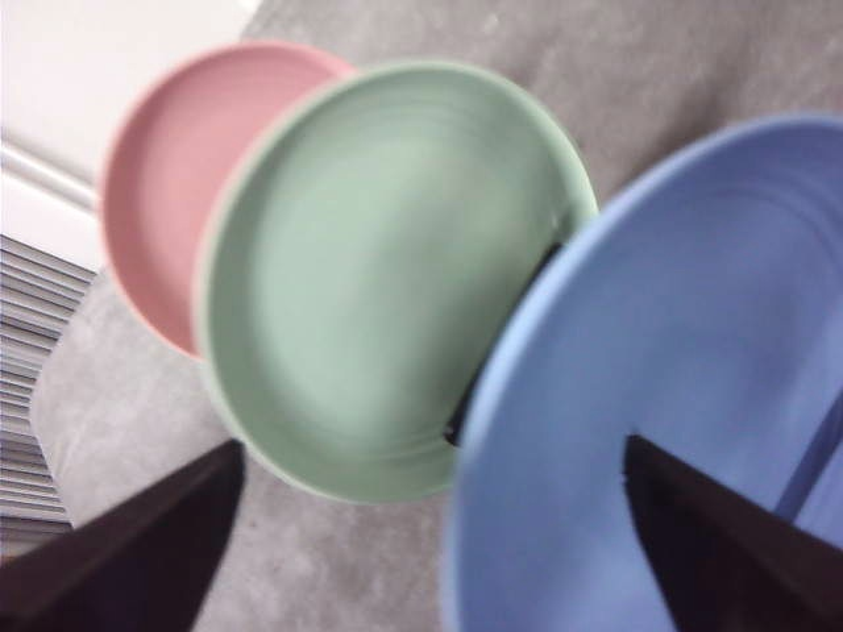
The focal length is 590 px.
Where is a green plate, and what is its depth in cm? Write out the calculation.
Pixel: (387, 223)
Endpoints: (268, 465), (480, 71)
Span in the image = √((480 − 268)² + (465 − 71)²) = 447 px
Actual span ≈ 18.6 cm
Distance from the camera = focal length × actual span / span in the image = 590 × 18.6 / 447 = 24.6 cm
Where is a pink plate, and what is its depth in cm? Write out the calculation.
Pixel: (182, 138)
Endpoints: (127, 296), (269, 43)
Span in the image = √((269 − 127)² + (296 − 43)²) = 290 px
Actual span ≈ 16.4 cm
Distance from the camera = focal length × actual span / span in the image = 590 × 16.4 / 290 = 33.4 cm
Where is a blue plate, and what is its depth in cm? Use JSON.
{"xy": [682, 325], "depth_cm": 17.5}
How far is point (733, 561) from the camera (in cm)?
8.4
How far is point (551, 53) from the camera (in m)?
0.430
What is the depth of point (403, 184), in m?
0.263
